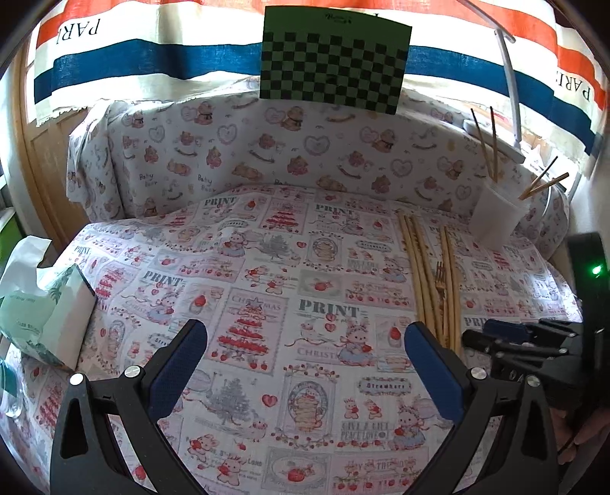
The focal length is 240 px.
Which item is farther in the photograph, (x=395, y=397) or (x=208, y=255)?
(x=208, y=255)

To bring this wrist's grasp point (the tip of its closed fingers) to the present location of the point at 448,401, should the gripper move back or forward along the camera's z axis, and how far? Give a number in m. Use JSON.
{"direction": "back", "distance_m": 0.073}

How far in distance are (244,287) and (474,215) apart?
37.5 cm

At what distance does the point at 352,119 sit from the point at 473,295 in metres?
0.273

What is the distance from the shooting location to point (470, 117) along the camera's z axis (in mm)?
324

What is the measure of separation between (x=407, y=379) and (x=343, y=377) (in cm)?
5.4

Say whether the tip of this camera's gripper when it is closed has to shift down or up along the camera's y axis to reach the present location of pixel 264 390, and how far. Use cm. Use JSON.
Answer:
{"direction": "down", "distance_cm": 6.1}

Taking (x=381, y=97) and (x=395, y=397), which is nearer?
(x=395, y=397)

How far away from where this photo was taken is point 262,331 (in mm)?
180

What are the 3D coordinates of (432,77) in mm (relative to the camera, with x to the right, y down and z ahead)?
(236, -324, 286)

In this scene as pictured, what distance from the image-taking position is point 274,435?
0.393 feet

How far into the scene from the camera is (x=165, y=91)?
0.237 metres

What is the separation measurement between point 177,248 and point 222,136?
174mm

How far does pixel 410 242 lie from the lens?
0.928 feet

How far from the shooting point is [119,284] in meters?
0.195

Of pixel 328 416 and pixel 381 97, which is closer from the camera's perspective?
pixel 328 416

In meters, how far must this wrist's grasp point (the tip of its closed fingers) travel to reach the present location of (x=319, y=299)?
0.080

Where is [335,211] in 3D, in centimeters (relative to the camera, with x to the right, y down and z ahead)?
(4.5, -6.0, 32.2)

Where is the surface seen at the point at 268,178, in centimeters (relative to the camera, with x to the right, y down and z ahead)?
(-5.4, -11.6, 34.5)

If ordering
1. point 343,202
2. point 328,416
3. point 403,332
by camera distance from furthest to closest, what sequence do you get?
point 343,202, point 403,332, point 328,416

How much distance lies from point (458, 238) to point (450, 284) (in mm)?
118

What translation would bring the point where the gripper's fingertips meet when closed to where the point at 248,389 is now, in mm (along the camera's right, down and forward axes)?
(-39, 61, 12)

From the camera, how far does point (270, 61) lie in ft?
0.673

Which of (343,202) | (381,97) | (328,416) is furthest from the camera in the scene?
(343,202)

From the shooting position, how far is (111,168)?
0.305 metres

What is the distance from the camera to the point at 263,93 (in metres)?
0.237

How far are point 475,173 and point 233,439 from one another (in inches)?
18.22
